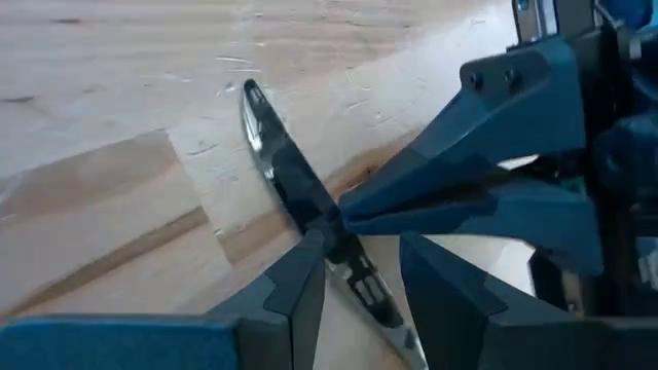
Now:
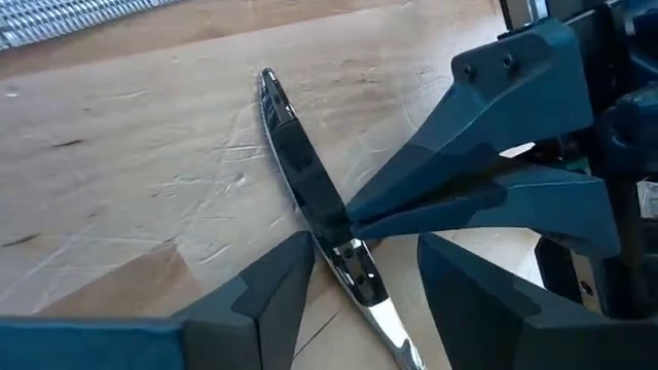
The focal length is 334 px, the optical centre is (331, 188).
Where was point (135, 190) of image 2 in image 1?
[129, 77]
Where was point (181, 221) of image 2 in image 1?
[173, 114]
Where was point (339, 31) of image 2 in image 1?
out of view
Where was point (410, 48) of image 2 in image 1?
[393, 2]
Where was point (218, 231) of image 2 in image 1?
[209, 131]
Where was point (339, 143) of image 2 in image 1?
[327, 74]
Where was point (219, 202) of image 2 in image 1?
[210, 105]
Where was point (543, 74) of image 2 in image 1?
moved
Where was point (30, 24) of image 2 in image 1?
out of view
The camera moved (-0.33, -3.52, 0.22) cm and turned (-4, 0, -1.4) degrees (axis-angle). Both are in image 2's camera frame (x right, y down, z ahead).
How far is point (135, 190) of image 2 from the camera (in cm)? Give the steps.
Match in image 1: (129, 77)
Lens distortion: small
Corrected for the turn = (129, 77) rotated by (4, 0, 1.4) degrees = (127, 45)
Shift in y = 45 − 190 = -145 px
Pixels from centre = 45 − 188 = -143 px
Depth = (focal length × move down − pixels from centre × move ahead) / shift = (334 × (-3.52) − (-143) × 0.22) / (-145) = (-1175.68 − (-31.46)) / (-145) = -1144.22 / (-145) = 7.9 cm
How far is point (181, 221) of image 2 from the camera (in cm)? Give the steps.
Match in image 1: (173, 114)
Lens distortion: small
Corrected for the turn = (173, 114) rotated by (4, 0, 1.4) degrees = (172, 85)
Shift in y = 85 − 221 = -136 px
Pixels from centre = 85 − 188 = -103 px
Depth = (focal length × move down − pixels from centre × move ahead) / shift = (334 × (-3.52) − (-103) × 0.22) / (-136) = (-1175.68 − (-22.66)) / (-136) = -1153.02 / (-136) = 8.5 cm
